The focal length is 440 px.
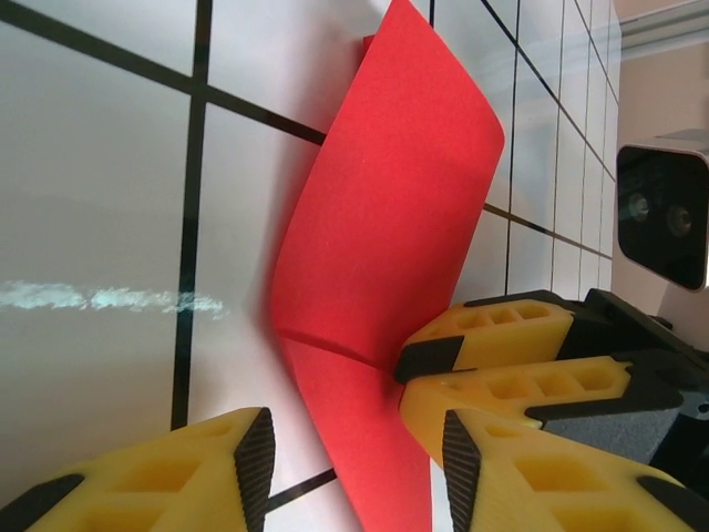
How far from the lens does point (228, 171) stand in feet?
0.333

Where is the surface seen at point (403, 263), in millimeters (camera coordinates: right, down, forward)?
(18, -2, 151)

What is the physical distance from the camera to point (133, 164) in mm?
84

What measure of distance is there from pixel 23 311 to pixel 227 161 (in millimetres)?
51

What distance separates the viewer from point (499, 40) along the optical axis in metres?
0.232

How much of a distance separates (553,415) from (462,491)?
43 millimetres

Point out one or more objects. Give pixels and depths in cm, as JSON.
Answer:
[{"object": "paper", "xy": [376, 222], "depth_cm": 13.8}]

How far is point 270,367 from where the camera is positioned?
11.4 centimetres

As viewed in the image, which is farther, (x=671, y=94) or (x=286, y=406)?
(x=671, y=94)

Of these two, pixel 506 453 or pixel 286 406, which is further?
pixel 286 406

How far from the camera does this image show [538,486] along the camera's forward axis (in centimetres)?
7.2

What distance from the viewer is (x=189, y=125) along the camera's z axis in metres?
0.093

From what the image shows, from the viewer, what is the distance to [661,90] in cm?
60.0

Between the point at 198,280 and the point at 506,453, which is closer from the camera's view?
the point at 506,453

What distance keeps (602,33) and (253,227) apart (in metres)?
0.519

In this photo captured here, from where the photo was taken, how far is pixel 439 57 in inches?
5.38

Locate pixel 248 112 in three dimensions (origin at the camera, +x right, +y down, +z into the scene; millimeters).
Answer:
(-25, -38, 105)

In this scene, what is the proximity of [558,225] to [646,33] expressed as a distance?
45.9 centimetres
